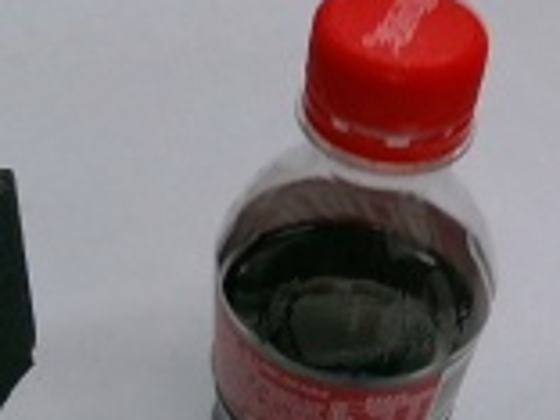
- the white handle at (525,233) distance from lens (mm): Not in the image
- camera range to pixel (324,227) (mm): 165
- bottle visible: Yes
